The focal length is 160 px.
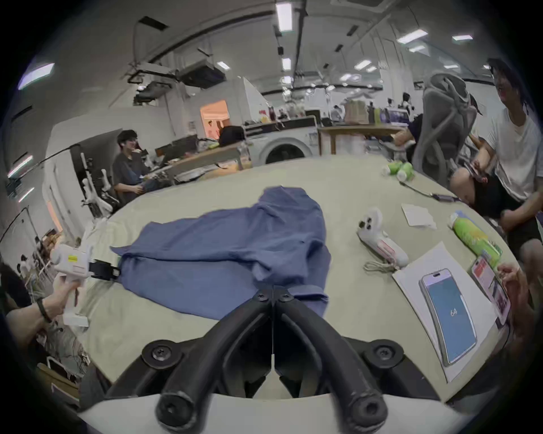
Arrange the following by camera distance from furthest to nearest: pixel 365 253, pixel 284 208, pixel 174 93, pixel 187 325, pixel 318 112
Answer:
pixel 318 112
pixel 174 93
pixel 284 208
pixel 365 253
pixel 187 325

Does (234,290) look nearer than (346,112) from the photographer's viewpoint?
Yes

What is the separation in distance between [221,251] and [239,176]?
0.68 meters

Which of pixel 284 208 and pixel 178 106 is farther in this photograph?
pixel 178 106

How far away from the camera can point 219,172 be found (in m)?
1.65

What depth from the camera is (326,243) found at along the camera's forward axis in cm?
30.3

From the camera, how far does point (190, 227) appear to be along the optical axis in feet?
1.42

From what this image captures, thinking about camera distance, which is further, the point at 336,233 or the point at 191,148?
the point at 191,148

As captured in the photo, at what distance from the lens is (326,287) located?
222 millimetres

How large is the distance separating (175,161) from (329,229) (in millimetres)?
1328

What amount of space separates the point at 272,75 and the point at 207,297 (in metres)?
8.49

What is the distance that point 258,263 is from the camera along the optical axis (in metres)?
0.25

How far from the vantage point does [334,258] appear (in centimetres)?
26.7

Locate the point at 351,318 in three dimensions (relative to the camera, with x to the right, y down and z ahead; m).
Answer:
(0.106, 0.135, 0.170)

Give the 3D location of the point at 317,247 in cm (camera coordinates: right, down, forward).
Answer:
(7.9, 5.2, 26.7)

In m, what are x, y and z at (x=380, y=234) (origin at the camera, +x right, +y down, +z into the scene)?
(0.194, 0.032, 0.244)

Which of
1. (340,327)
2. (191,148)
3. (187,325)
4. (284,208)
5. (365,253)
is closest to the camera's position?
(340,327)

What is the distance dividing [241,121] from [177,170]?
5.23m

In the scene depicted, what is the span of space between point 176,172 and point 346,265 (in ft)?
5.04

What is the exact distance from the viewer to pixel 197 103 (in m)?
4.84

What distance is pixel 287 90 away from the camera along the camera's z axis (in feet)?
19.72

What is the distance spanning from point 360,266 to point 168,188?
1389 millimetres

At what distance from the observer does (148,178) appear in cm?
115.7
